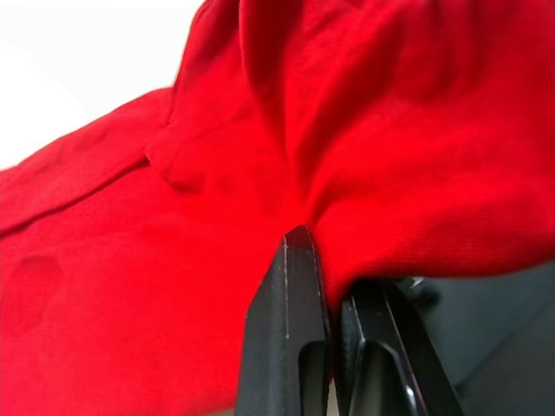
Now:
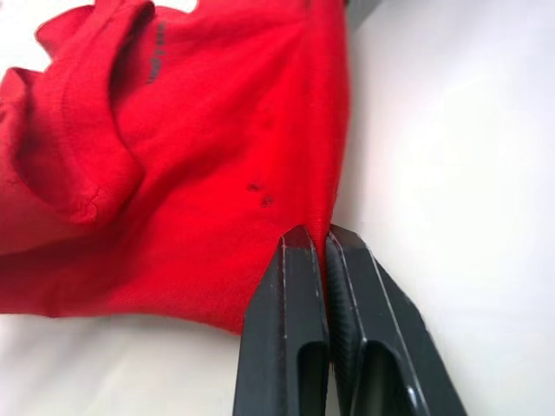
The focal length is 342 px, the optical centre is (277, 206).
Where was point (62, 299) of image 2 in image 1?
out of view
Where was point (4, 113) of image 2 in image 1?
out of view
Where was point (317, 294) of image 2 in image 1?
on the gripper
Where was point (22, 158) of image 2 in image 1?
out of view
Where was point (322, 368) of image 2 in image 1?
on the gripper
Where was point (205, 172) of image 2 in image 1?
out of view
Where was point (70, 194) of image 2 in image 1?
out of view
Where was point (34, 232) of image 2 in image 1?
out of view
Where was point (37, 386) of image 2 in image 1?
out of view
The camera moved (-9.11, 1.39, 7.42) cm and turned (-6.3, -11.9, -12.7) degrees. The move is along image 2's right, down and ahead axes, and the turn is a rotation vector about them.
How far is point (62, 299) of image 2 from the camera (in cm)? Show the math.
In image 1: out of view, so can't triangulate
Depth ~ 11.7 cm
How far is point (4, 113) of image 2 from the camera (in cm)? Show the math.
In image 1: out of view, so can't triangulate
Depth ~ 12.1 cm
